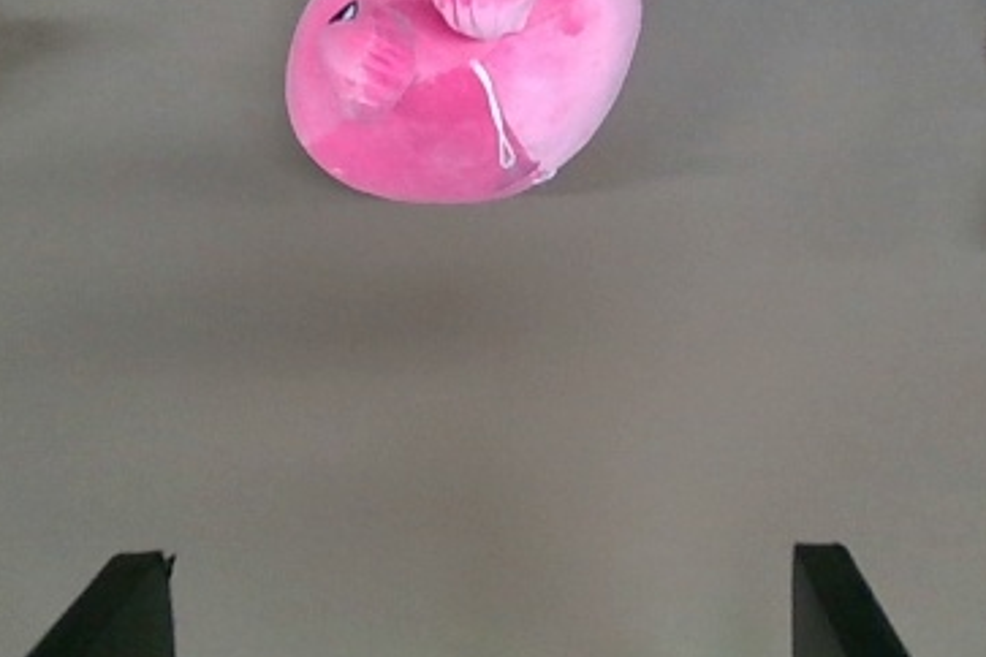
Question: The pink toy seen at (465, 47), left of the hand or right of it?
1: left 2: right
Answer: 1

Question: How much approach distance remains between the fingertips and the pink toy seen at (465, 47)?
1: 33.8 in 2: 12.2 in 3: 20.3 in
Answer: 2

Question: In the wrist image, what vertical offset does the pink toy seen at (465, 47) have from the end effector's pointing axis?
1: 3.3 in up 2: 3.3 in down
Answer: 1

